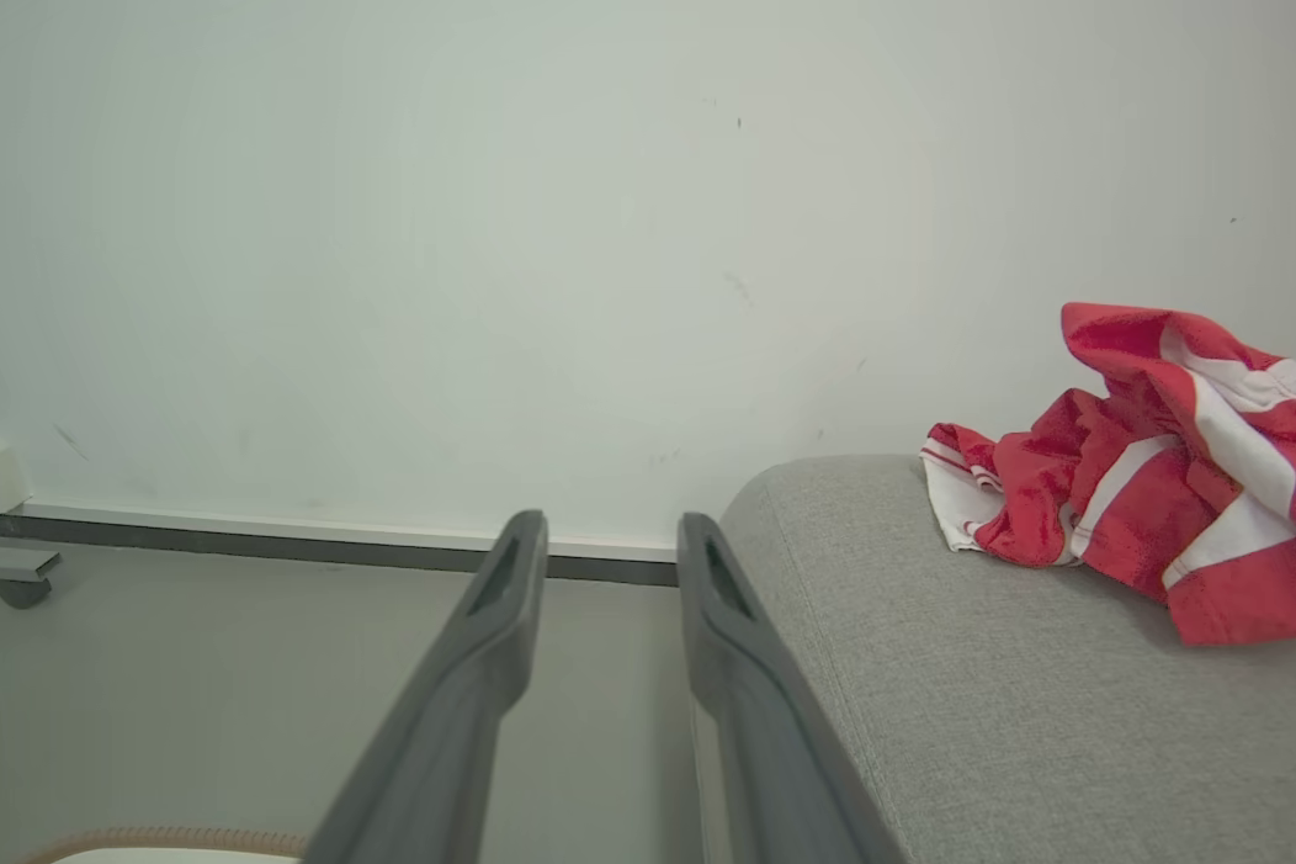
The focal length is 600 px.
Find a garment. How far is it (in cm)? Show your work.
Pixel: (1182, 482)
Endpoints: (1131, 587), (1232, 335)
Apparent span = sqrt((1232 - 1131)**2 + (587 - 335)**2) = 271 px
Physical span ~ 13.2 cm
Distance from the camera = focal length * physical span / apparent span = 600 * 13.2 / 271 = 29.2 cm
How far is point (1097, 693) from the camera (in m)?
0.271
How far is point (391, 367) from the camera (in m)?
0.753
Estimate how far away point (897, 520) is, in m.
0.407
